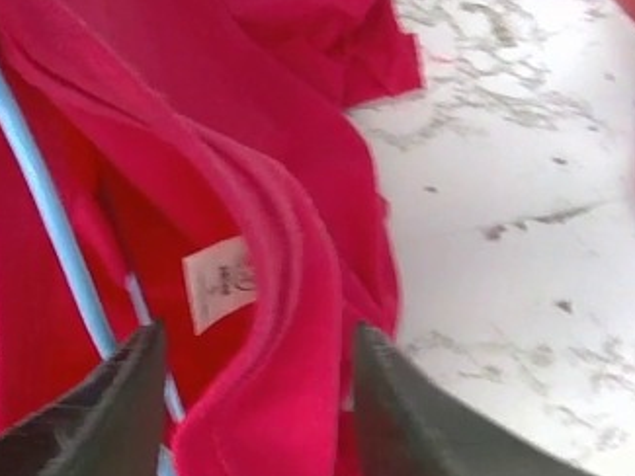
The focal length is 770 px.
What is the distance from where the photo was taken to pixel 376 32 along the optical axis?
1.436 feet

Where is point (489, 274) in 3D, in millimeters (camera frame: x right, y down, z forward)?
(99, 21, 451)

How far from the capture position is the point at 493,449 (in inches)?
3.53

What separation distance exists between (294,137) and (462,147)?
116 mm

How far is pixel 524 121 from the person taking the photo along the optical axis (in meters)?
0.460

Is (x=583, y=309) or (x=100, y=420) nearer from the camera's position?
(x=100, y=420)

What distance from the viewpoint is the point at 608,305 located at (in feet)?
1.492

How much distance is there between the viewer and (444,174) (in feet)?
1.489

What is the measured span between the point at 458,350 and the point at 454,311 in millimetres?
23

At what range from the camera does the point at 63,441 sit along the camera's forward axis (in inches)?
3.48

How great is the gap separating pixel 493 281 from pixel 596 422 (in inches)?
3.94

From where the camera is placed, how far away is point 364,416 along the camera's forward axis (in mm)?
127

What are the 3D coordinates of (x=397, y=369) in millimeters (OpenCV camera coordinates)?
(12, 20, 119)

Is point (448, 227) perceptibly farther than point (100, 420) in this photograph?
Yes

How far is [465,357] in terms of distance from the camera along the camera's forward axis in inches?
17.56

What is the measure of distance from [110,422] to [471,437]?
0.045 meters

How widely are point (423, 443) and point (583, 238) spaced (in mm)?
394

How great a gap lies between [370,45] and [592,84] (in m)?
0.138

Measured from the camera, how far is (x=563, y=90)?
463mm

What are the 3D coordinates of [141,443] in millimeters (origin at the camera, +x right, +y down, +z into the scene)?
(-26, 30, 111)
